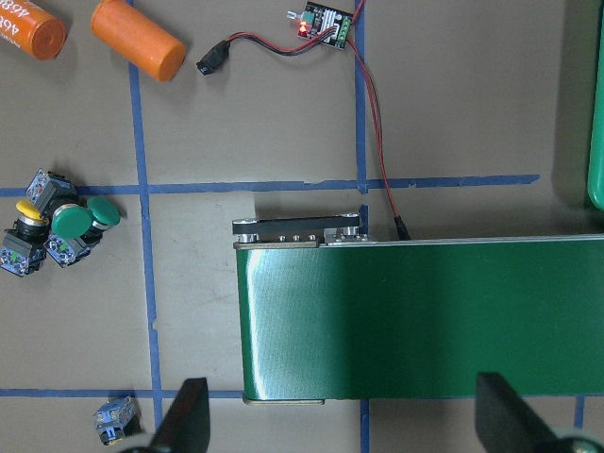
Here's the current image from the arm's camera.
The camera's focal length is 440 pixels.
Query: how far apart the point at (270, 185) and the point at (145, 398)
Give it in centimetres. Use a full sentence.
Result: The distance from the point at (270, 185) to the point at (145, 398) is 29.4 centimetres.
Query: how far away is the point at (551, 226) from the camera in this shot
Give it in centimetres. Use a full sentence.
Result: In this image, the depth of the point at (551, 226) is roughly 46.8 centimetres.
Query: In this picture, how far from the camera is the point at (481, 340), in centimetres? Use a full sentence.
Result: From the lens, the point at (481, 340) is about 41.0 centimetres away.
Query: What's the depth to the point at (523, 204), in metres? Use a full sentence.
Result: The distance from the camera to the point at (523, 204) is 0.466 metres.
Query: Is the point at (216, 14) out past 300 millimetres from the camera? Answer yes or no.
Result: Yes
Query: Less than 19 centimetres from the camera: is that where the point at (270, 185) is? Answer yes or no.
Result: No
